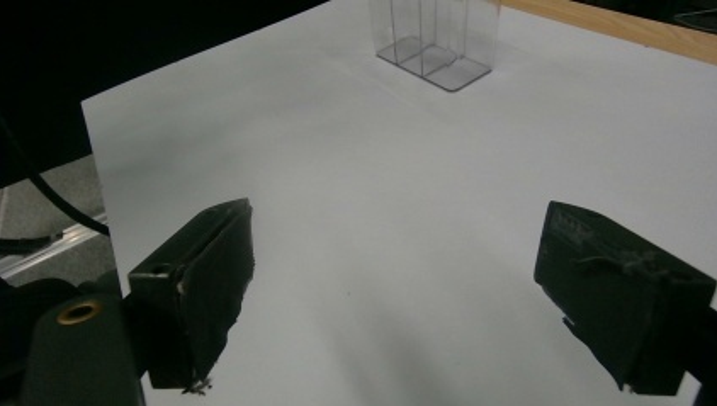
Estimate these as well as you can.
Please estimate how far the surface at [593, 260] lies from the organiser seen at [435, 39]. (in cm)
My estimate is 31.0cm.
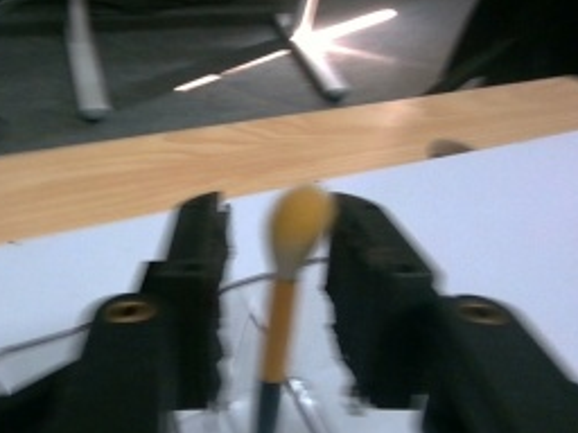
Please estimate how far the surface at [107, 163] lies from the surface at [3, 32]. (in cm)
My estimate is 148.7cm.
